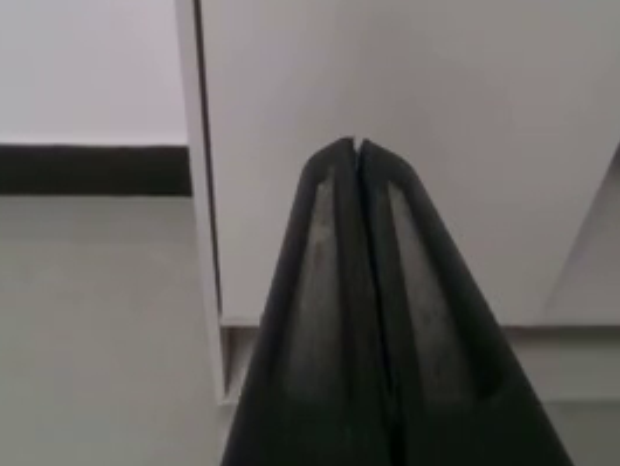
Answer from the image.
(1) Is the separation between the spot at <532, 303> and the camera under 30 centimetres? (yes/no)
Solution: No
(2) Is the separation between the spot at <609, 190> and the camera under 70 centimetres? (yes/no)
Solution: Yes
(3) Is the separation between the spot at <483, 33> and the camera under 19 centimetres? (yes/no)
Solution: No
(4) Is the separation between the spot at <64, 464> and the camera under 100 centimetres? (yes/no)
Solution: Yes
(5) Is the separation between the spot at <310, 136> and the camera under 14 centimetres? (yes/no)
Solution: No
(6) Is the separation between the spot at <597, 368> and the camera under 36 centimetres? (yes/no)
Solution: No
